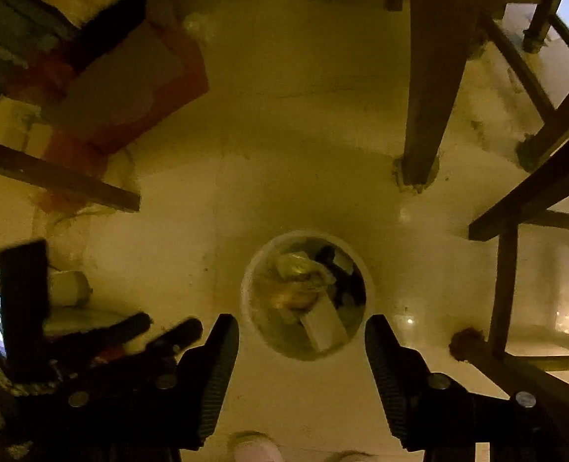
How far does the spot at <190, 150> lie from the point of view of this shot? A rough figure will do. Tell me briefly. From the viewpoint of this photo, the spot at <190, 150> is 68 centimetres away.
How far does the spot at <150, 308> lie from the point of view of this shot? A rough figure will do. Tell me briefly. From the viewpoint of this photo, the spot at <150, 308> is 65 centimetres away.
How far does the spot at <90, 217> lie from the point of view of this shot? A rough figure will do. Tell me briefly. From the viewpoint of this photo, the spot at <90, 217> is 75 centimetres away.
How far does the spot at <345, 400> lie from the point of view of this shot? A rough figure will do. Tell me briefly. From the viewpoint of this photo, the spot at <345, 400> is 49 centimetres away.
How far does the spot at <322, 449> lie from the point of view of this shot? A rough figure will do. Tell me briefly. From the viewpoint of this photo, the spot at <322, 449> is 48 centimetres away.
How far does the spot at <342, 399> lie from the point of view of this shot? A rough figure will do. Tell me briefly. From the viewpoint of this photo, the spot at <342, 399> is 49 centimetres away.
